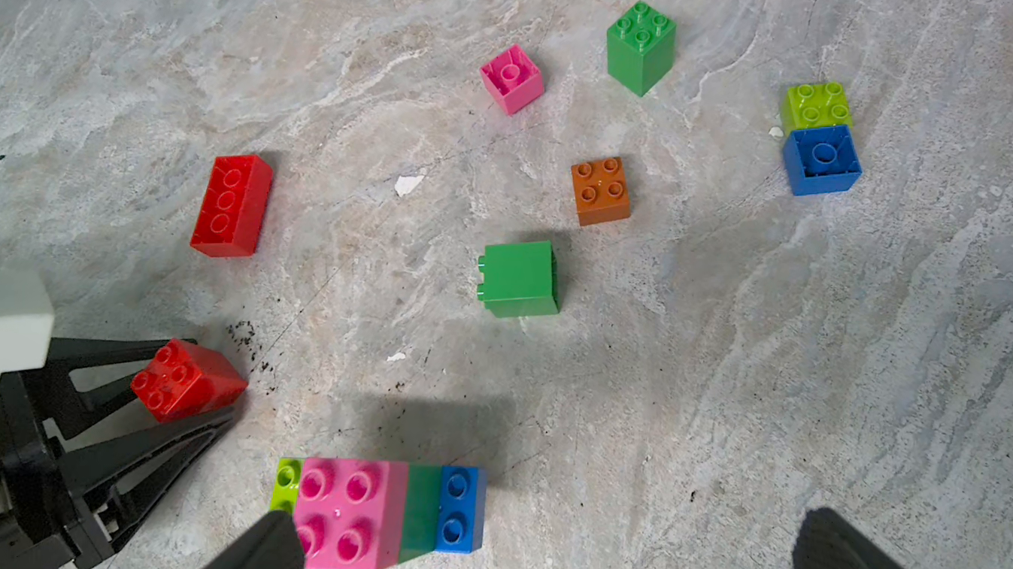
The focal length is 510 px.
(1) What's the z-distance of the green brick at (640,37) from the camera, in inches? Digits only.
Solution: 13.0
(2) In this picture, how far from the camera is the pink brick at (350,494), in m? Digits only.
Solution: 0.168
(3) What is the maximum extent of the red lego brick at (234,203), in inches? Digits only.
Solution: 2.7
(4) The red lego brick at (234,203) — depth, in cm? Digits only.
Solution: 34.0
